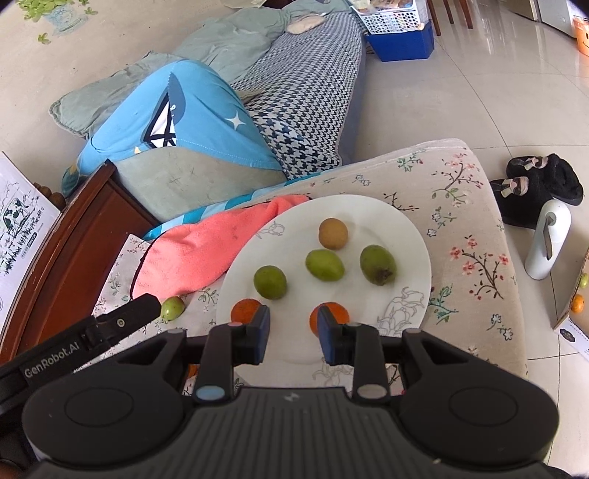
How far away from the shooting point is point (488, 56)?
0.90 meters

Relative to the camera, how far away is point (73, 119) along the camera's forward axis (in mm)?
544

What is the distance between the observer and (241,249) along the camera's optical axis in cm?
31.7

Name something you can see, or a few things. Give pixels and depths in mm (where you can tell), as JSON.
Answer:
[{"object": "brown fruit", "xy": [333, 233], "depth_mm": 248}, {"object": "white bottle", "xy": [547, 240]}, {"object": "white plate", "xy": [412, 236], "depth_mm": 216}]

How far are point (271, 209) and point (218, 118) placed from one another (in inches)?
5.85

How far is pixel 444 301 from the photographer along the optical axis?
0.609 ft

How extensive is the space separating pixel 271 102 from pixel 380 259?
42.3 cm

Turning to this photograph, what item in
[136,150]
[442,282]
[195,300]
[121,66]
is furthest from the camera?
[121,66]

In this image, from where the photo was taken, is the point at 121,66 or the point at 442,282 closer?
the point at 442,282

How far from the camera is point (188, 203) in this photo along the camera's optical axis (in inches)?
19.43

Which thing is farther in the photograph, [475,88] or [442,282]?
[475,88]

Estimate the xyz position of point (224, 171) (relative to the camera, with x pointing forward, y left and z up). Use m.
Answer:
(0.401, 0.102, 0.118)

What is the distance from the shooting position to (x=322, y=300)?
0.771 feet

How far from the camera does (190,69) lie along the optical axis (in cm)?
28.9

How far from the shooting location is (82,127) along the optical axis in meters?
0.56

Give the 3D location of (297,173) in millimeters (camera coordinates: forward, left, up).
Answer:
(482, -12, 134)

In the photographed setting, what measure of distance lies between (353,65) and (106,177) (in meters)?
1.02

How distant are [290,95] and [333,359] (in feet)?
1.85
